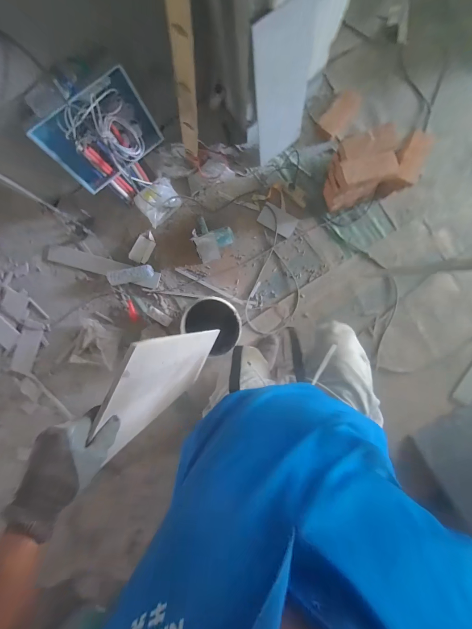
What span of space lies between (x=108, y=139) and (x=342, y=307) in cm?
121.7

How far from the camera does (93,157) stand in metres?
1.041

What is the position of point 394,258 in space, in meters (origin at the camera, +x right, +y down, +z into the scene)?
(0.752, -0.266, 1.269)

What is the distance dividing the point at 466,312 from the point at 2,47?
1.993 metres

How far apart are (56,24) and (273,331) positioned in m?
1.367

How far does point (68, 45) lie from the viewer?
92.2cm

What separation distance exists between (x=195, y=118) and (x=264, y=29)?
1.149 feet

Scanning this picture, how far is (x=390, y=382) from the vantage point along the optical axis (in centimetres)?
133.7

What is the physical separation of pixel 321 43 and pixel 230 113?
0.428 meters

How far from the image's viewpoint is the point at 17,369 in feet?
4.408

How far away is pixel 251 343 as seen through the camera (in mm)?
1325

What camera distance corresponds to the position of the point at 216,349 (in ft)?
3.677

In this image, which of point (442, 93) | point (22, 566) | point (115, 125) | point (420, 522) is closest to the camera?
point (420, 522)

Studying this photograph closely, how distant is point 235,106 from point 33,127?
0.782m

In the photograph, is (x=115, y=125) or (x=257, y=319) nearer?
(x=115, y=125)

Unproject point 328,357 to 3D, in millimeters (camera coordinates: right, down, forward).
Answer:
(230, 107, 664)

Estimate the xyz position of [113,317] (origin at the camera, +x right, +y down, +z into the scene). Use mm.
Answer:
(-624, 15, 1354)

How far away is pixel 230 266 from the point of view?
1339 mm

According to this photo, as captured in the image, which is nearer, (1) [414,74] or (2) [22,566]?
(2) [22,566]

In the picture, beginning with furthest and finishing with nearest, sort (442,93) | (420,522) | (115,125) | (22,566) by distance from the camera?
(442,93)
(115,125)
(22,566)
(420,522)

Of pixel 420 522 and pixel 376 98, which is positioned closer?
pixel 420 522

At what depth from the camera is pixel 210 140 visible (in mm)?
1385

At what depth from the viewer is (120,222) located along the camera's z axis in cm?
129.9
